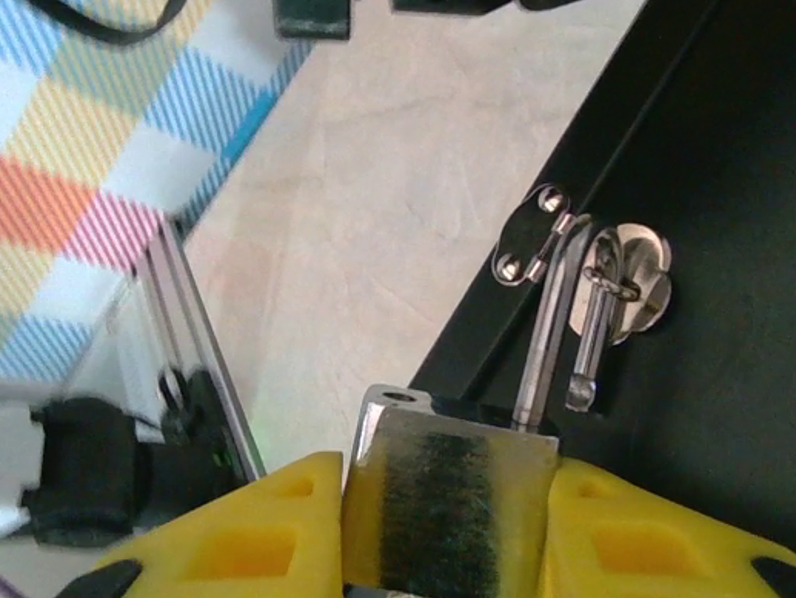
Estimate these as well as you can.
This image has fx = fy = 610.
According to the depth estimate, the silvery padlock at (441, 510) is 81 mm from the camera.
